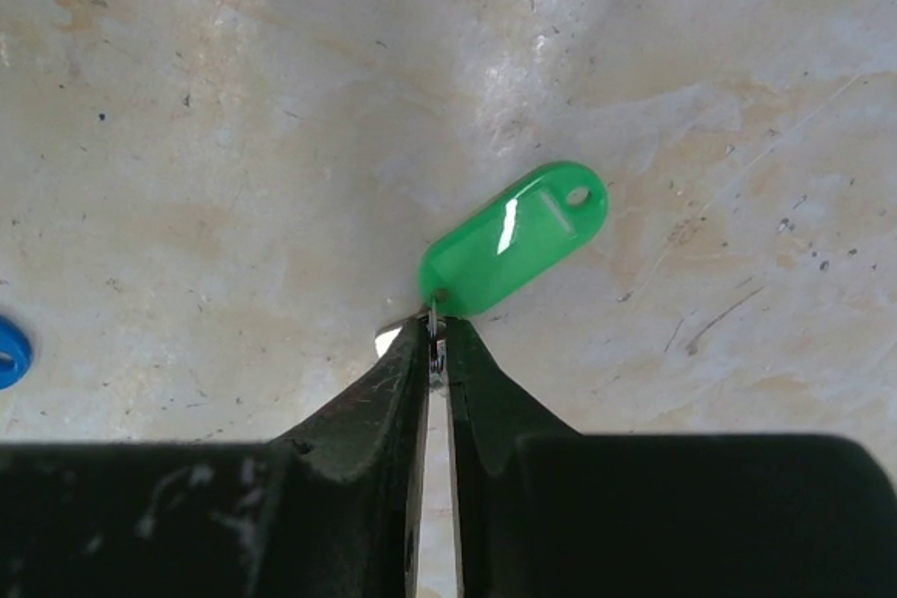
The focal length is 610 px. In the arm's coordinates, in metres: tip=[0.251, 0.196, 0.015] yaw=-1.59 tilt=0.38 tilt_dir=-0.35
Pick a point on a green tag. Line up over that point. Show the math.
Green tag: at (510, 241)
Where the gripper would land: (438, 318)
Gap right in the image ≈ 0.017 m
Gap up in the image ≈ 0.023 m
Image right, in the arm's axes = (cos(yaw), sin(yaw)) = (cos(-1.59), sin(-1.59)) = (-0.019, -1.000)
Image up, in the arm's axes = (-sin(yaw), cos(yaw)) = (1.000, -0.019)
Move = gap right × image right + gap up × image up = 0.017 × (-0.019, -1.000) + 0.023 × (1.000, -0.019) = (0.023, -0.017) m
Target = tip + move = (0.251, 0.196) + (0.023, -0.017) = (0.274, 0.179) m
Distance to move = √(0.023² + (-0.017)²) = 0.029 m
Lined up already (within 0.02 m)? 0.029 ≥ 0.02, so no
